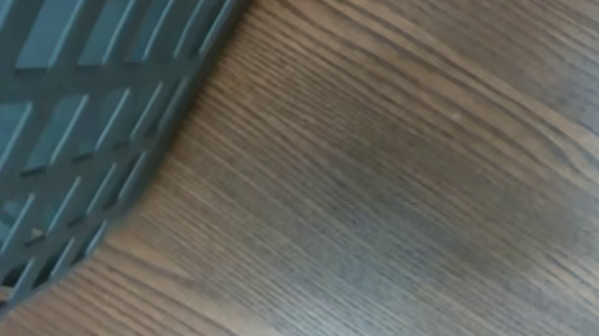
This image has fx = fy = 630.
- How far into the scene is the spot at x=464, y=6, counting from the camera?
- around 10.4 inches
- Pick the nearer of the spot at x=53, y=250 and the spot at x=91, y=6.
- the spot at x=91, y=6
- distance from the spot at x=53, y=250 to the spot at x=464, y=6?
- around 7.9 inches
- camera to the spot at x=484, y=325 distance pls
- around 11.0 inches
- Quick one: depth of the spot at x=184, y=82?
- around 11.5 inches
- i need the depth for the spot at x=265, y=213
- around 12.2 inches
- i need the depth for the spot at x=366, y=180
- around 11.4 inches
